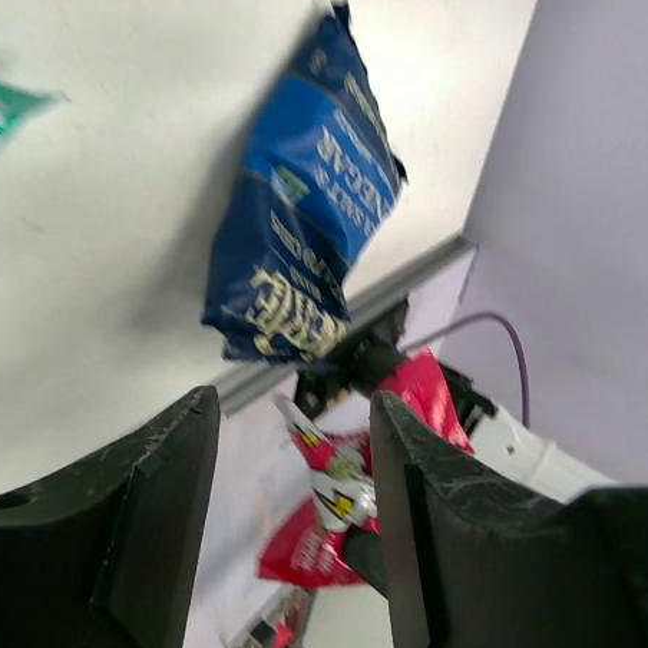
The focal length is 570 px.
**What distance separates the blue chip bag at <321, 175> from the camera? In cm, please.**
~32.0 cm

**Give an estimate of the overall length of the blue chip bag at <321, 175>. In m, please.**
~0.187 m

